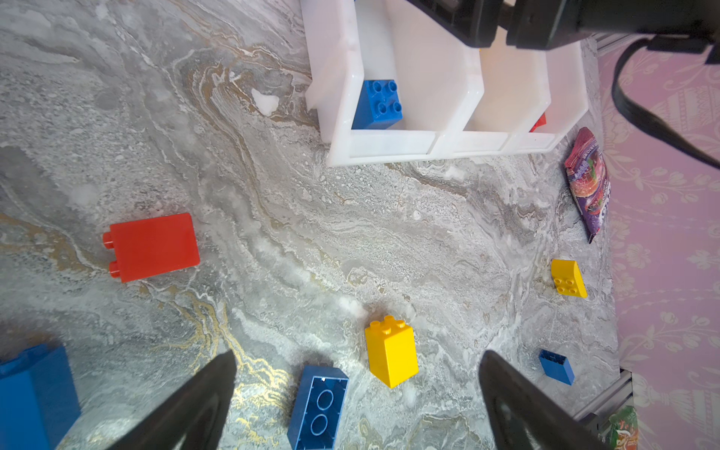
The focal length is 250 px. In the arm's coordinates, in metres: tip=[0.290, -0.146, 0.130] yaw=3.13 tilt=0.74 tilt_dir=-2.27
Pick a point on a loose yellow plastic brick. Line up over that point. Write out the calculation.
Loose yellow plastic brick: at (391, 358)
Where the gripper would land: (276, 302)
Gap right in the image ≈ 0.087 m
Gap up in the image ≈ -0.047 m
Image right, in the arm's axes = (cos(yaw), sin(yaw)) = (cos(3.13), sin(3.13)) = (-1.000, 0.012)
Image up, in the arm's axes = (-sin(yaw), cos(yaw)) = (-0.012, -1.000)
Move = gap right · image right + gap up · image up = 0.087 · (-1.000, 0.012) + (-0.047) · (-0.012, -1.000) = (-0.086, 0.048) m
Target = tip + move = (0.290, -0.146) + (-0.086, 0.048) = (0.204, -0.098) m
Distance to move = √((-0.086)² + 0.048²) = 0.098 m
Lined up before moving (within 0.02 m)? 0.098 ≥ 0.02, so no
